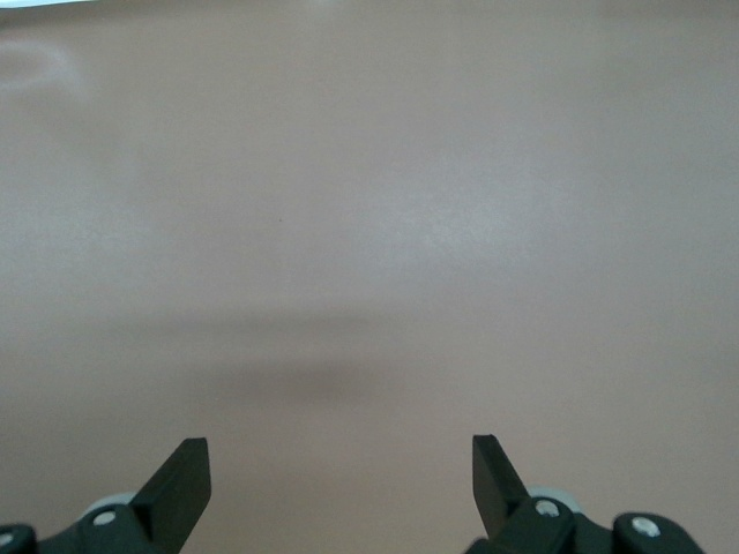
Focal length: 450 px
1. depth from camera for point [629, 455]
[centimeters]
61.1 cm
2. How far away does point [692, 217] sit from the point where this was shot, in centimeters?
59.5 cm
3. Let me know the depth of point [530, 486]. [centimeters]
61.7 cm
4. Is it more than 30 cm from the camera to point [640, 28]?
Yes
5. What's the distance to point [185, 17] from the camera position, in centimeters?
60.7 cm
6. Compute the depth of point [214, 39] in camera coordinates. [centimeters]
60.7 cm
